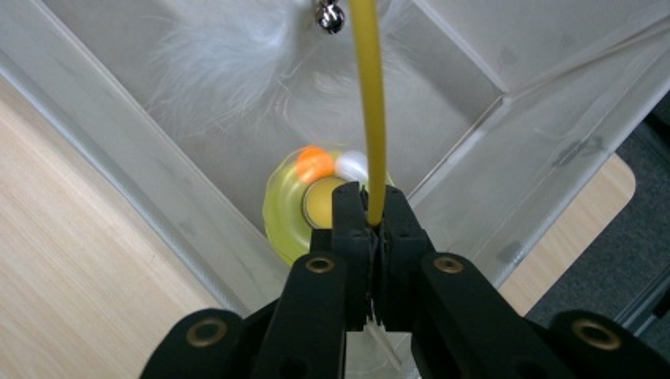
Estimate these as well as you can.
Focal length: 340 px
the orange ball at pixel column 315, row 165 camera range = 18 cm.
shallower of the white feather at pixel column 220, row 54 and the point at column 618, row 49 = The point at column 618, row 49.
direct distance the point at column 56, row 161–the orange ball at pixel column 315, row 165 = 29 cm.
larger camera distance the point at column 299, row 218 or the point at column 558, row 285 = The point at column 558, row 285.
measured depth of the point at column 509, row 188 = 19 cm.
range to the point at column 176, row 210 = 17 cm.
